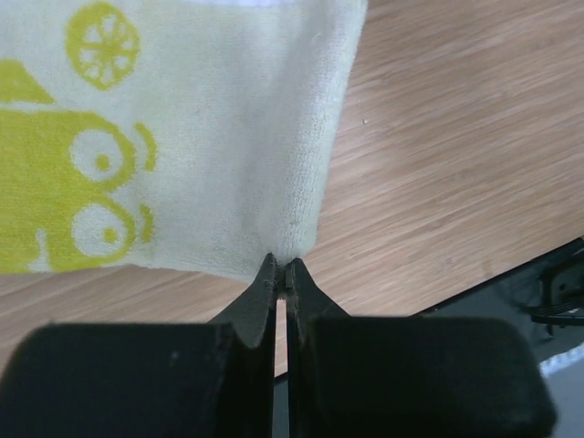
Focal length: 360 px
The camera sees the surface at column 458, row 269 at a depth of 260 mm.
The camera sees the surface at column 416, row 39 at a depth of 197 mm.
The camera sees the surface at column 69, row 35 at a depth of 150 mm.
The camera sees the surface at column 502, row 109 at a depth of 226 mm.
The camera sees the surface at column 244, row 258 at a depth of 173 mm.
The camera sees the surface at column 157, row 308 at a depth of 211 mm.
